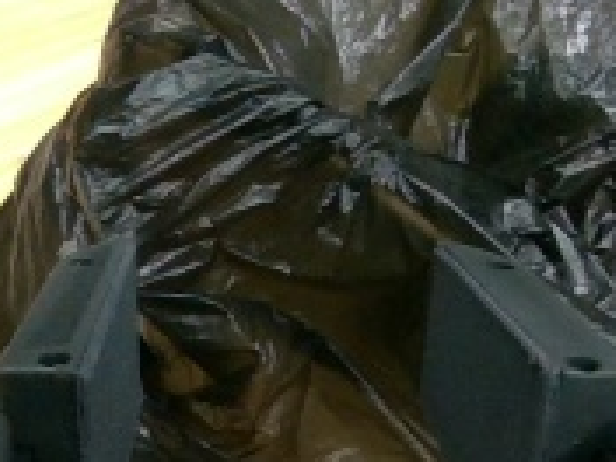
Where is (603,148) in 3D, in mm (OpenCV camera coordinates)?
(65, -18, 180)

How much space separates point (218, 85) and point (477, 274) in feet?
0.198

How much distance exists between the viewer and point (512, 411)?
83 millimetres

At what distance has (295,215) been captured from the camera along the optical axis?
0.132m

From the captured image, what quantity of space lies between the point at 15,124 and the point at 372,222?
0.249 m

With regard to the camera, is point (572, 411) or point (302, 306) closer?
point (572, 411)

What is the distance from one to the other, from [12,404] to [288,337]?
2.80 inches

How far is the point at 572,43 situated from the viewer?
0.185 meters

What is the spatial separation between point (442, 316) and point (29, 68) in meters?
0.314

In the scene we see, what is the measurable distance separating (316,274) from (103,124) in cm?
4.8

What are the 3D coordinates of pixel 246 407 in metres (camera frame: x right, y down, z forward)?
(-0.011, 0.033, 0.138)

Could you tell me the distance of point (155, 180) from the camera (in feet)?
0.442

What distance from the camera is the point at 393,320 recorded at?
0.131 m

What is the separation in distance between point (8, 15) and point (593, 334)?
0.376 metres

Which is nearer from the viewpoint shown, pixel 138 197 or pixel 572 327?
pixel 572 327

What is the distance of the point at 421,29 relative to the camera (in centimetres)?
18.2

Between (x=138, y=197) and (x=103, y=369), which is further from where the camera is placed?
(x=138, y=197)

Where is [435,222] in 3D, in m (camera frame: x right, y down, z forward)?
(0.020, -0.001, 0.127)

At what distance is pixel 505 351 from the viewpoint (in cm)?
8.5

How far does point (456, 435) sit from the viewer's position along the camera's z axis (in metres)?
0.096

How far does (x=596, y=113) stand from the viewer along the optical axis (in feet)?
0.594
